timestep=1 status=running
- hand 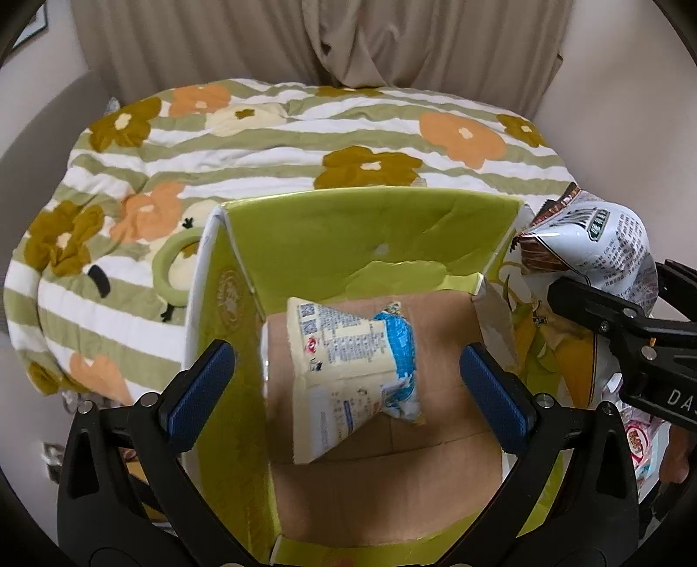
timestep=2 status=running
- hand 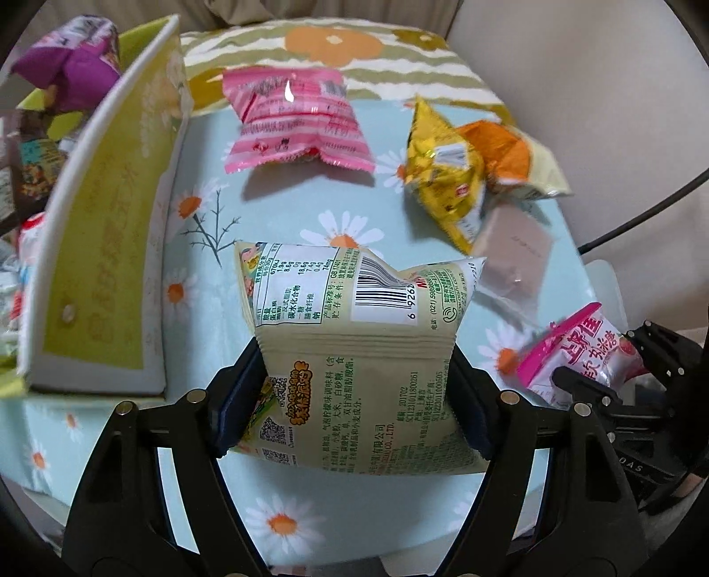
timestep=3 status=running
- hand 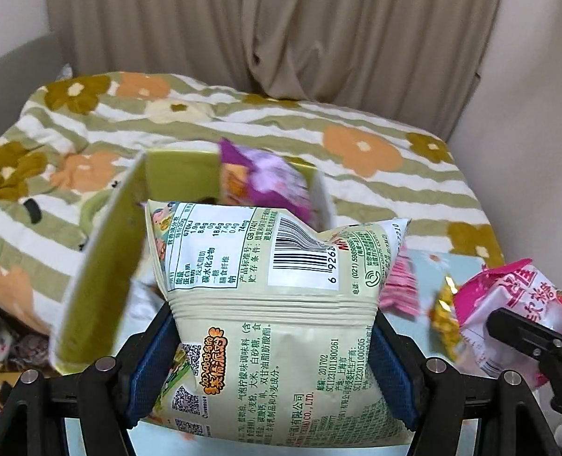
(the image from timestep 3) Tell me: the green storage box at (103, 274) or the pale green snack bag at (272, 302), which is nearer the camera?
It's the pale green snack bag.
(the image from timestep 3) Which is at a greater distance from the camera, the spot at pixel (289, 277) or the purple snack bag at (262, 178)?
Looks like the purple snack bag at (262, 178).
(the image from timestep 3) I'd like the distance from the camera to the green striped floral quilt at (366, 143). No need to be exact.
Roughly 966 millimeters.
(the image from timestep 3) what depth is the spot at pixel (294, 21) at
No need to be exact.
Estimated at 953 millimeters.
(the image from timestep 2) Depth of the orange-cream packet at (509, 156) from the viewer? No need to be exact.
It's roughly 175 millimeters from the lens.
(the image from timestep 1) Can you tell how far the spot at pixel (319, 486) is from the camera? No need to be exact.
Depth: 173 millimeters.
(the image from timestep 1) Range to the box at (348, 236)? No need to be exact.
Depth: 205 millimeters.
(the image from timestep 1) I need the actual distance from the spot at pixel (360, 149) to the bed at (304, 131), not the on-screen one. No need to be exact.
Close to 177 millimeters.
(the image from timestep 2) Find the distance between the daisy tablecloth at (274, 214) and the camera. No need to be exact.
Close to 198 millimeters.
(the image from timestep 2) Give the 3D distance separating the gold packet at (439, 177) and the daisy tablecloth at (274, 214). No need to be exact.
approx 121 millimeters
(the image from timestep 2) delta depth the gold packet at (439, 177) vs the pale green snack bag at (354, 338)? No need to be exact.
The gap is 83 millimeters.
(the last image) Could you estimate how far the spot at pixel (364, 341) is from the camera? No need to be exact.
84 millimeters or so.
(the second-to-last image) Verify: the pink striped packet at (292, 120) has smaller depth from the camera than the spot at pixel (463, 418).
no
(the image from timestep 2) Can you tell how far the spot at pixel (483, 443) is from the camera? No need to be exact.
About 62 millimeters.
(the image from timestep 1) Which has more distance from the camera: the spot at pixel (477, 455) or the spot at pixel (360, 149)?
Farther: the spot at pixel (360, 149)
